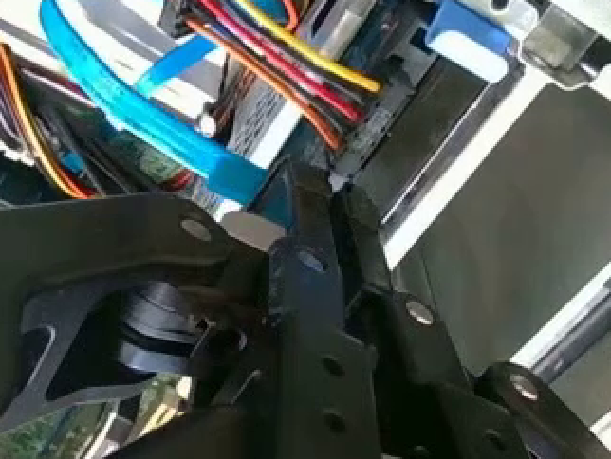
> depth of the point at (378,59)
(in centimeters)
16.3 cm
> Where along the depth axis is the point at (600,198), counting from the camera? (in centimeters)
20.1 cm
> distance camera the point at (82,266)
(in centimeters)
9.5 cm
